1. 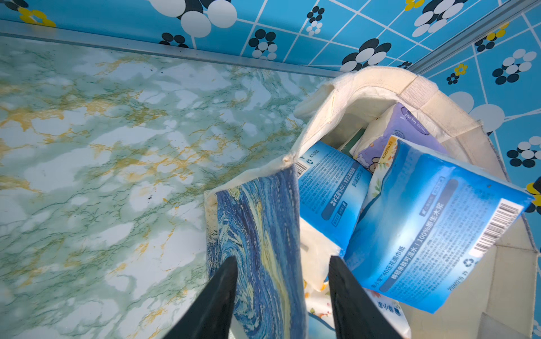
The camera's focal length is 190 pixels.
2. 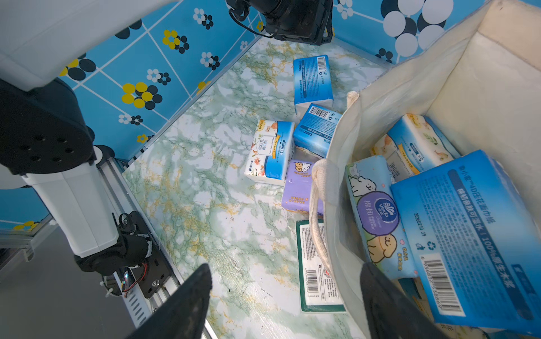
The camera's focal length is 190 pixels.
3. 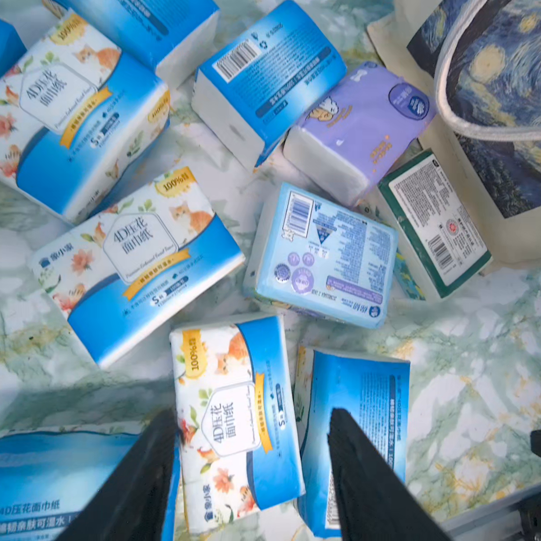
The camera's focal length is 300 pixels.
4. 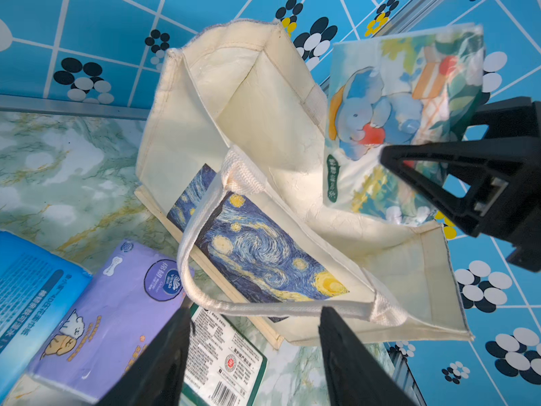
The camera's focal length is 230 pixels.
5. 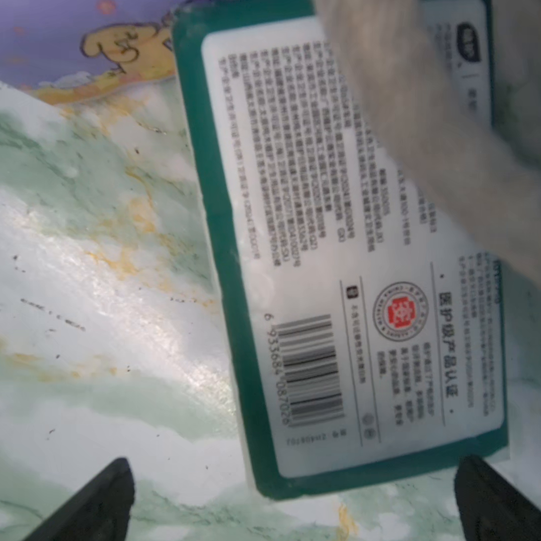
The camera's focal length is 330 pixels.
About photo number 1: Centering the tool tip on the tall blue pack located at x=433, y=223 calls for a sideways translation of 125mm to the right.
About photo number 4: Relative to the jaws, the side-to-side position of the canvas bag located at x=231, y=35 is 19mm to the left.
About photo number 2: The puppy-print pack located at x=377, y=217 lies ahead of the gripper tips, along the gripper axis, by 128mm.
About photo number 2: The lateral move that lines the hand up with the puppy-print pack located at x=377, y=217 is 121mm to the right.
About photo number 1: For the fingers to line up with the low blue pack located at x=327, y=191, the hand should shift 47mm to the right.
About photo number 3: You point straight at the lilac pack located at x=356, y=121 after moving 109mm to the right and 61mm up.
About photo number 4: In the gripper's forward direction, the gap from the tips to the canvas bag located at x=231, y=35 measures 193mm.
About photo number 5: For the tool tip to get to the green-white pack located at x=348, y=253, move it 17mm to the right, 54mm up and 25mm forward.
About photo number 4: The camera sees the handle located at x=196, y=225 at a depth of 190mm.
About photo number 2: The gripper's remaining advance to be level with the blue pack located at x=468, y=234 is 69mm.
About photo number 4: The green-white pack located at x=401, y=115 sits 166mm from the gripper's fingertips.
